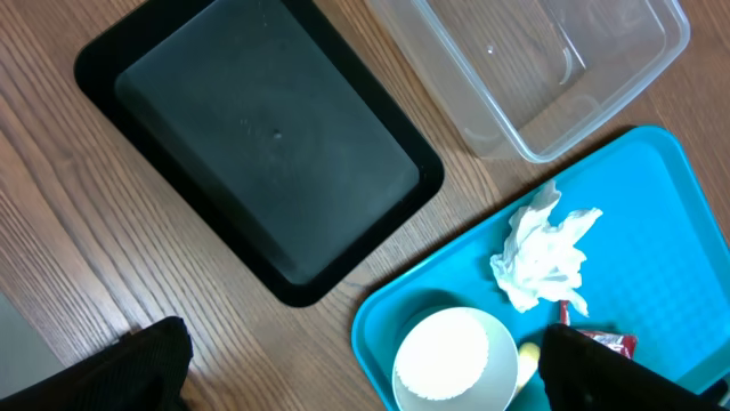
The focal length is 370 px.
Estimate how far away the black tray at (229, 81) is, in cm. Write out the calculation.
Real span ~ 20.5 cm
Opposite edges: (180, 193), (345, 43)
Apparent span = sqrt((345 - 180)**2 + (193 - 43)**2) = 223 px
Depth = focal length * real span / apparent span = 370 * 20.5 / 223 = 34.0 cm
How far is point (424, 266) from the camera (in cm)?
36.4
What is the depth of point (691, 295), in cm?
42.5
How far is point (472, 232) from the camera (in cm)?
36.7
